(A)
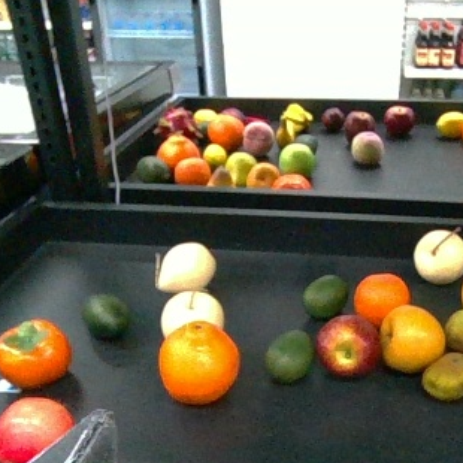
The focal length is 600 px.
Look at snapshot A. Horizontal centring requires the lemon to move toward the left.
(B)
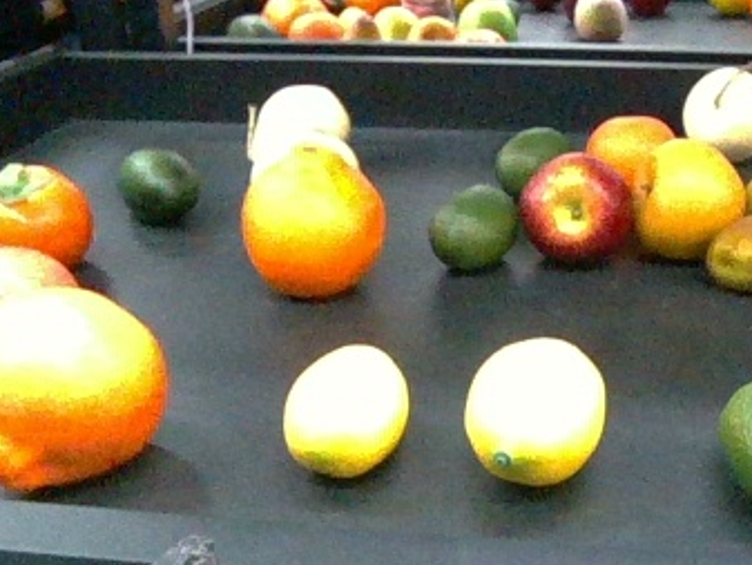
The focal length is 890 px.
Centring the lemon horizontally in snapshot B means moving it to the left.
